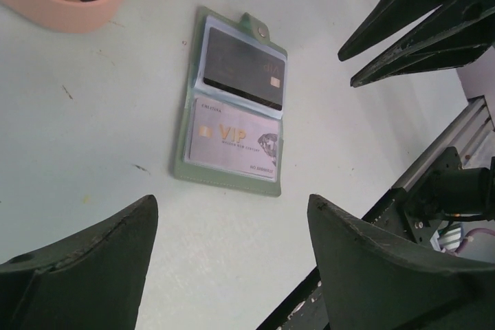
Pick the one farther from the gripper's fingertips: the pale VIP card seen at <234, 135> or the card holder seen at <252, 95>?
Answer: card holder
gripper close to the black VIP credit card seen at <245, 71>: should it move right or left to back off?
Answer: left
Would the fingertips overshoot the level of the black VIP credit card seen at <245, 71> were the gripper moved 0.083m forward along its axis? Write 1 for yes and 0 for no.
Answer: 0
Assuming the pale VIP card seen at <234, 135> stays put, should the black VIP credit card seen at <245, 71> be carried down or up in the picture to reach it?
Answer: down
